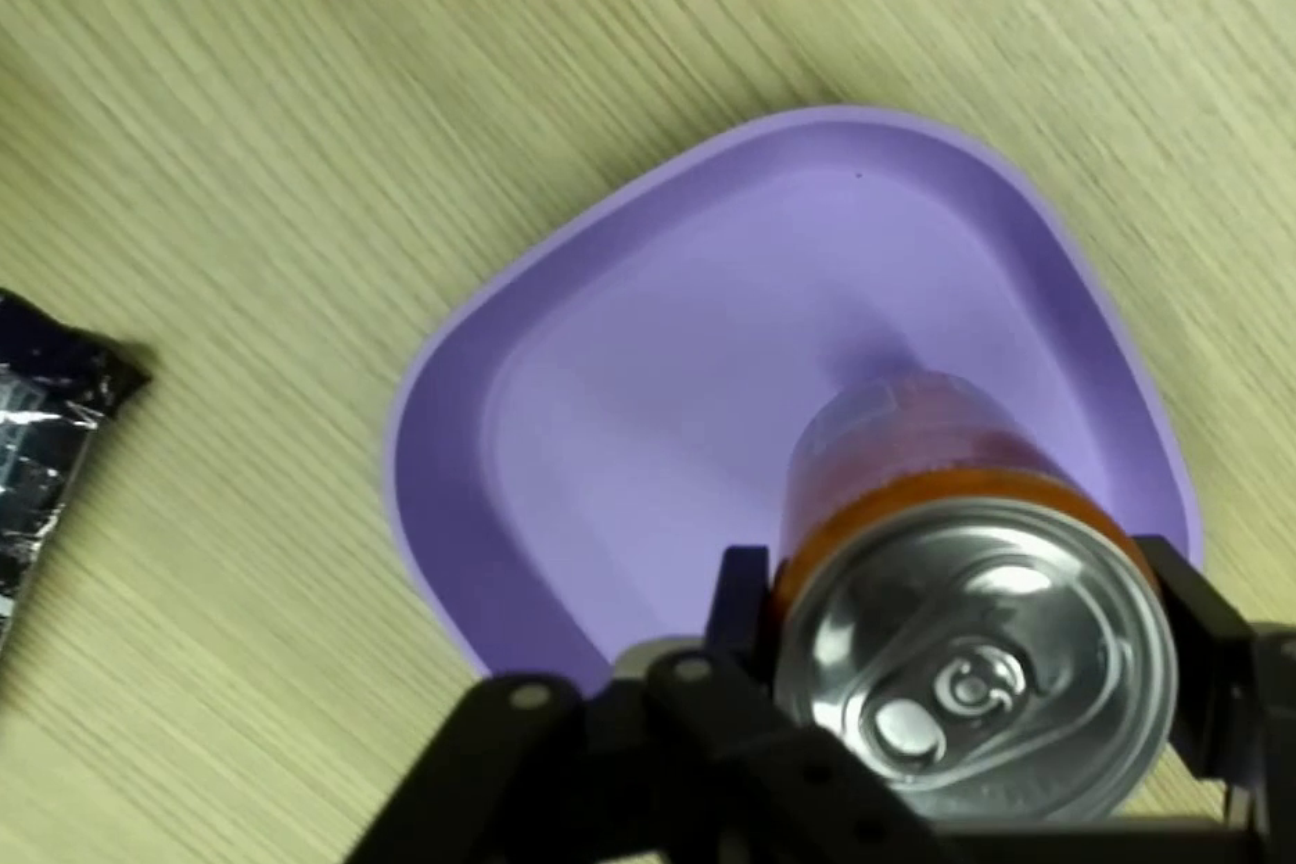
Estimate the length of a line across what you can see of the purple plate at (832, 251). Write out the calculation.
True span ~ 17.7 cm
Edge pixels: (386, 465), (1112, 311)
Span in the image = sqrt((1112 - 386)**2 + (465 - 311)**2) = 742 px
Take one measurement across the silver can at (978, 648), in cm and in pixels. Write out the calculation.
True span ~ 5.3 cm
Edge pixels: (844, 545), (1143, 775)
Span in the image = sqrt((1143 - 844)**2 + (775 - 545)**2) = 377 px
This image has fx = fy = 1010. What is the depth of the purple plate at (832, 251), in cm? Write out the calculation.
Depth = focal length * true span / span in the image = 1010 * 17.7 / 742 = 24.1 cm
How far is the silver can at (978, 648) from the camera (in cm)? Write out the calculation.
Depth = focal length * true span / span in the image = 1010 * 5.3 / 377 = 14.2 cm
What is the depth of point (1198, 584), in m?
0.149
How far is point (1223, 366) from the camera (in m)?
0.262
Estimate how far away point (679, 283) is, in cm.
25.8
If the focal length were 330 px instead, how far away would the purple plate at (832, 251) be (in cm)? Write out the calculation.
Depth = focal length * true span / span in the image = 330 * 17.7 / 742 = 7.9 cm
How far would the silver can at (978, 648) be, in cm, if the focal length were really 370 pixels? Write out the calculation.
Depth = focal length * true span / span in the image = 370 * 5.3 / 377 = 5.2 cm
